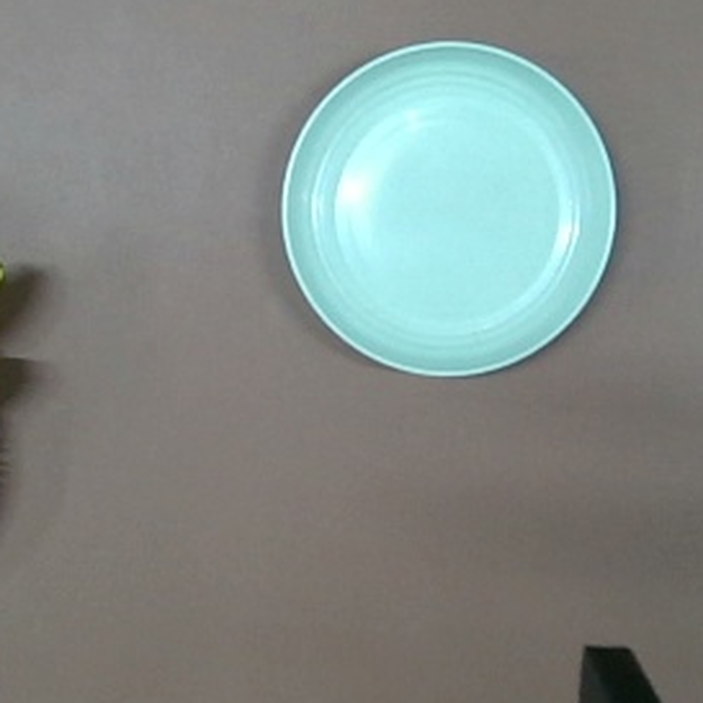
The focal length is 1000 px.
the plate est. width: 20.0cm
the plate distance from lens: 61.5cm
